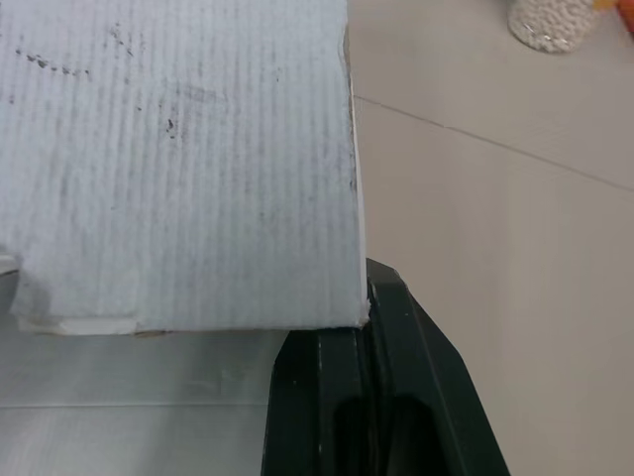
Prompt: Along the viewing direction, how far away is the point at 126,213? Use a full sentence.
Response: Relative to the camera, the point at 126,213 sits at a depth of 6.4 centimetres.

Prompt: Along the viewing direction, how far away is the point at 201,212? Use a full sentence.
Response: Relative to the camera, the point at 201,212 sits at a depth of 6.4 centimetres.

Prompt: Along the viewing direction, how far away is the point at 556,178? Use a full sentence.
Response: Relative to the camera, the point at 556,178 sits at a depth of 19.9 centimetres.

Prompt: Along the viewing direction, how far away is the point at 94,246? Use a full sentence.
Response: Relative to the camera, the point at 94,246 sits at a depth of 6.2 centimetres.

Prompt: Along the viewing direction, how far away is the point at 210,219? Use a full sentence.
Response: Relative to the camera, the point at 210,219 sits at a depth of 6.4 centimetres.

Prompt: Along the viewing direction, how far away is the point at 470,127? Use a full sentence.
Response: Relative to the camera, the point at 470,127 sits at a depth of 21.9 centimetres.

